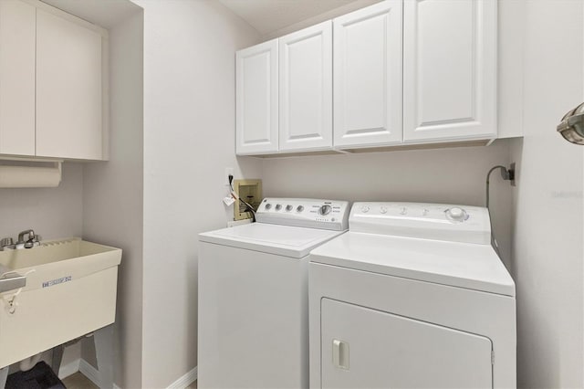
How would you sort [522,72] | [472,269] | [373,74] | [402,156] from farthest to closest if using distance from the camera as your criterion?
[402,156]
[373,74]
[522,72]
[472,269]

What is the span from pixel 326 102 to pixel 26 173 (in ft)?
5.57

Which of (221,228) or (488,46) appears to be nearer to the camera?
(488,46)

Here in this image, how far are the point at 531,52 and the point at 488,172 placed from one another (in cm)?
66

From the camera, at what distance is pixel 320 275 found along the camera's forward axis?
1.14 meters

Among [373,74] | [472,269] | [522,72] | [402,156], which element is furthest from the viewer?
[402,156]

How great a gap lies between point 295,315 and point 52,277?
3.63 ft

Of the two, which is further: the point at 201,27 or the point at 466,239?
the point at 201,27

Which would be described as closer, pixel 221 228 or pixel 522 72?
pixel 522 72

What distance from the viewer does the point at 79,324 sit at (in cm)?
131

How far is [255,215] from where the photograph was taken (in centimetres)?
208

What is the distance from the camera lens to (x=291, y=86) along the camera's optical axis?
177cm

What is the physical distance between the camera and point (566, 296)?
71cm

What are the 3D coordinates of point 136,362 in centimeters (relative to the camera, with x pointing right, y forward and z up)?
(-87, 148, -93)

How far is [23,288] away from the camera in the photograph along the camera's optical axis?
1.10 meters

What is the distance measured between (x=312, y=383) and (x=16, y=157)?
1.83m

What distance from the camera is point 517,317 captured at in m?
1.23

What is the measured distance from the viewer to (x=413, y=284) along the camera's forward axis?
0.96 metres

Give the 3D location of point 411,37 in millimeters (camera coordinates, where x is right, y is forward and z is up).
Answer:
(620, 1369, 809)

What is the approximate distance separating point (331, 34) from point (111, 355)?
2267mm

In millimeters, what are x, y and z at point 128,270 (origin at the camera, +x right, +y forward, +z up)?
(-944, 1527, -439)

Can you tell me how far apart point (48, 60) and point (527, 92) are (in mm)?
2319

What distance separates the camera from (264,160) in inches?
92.1
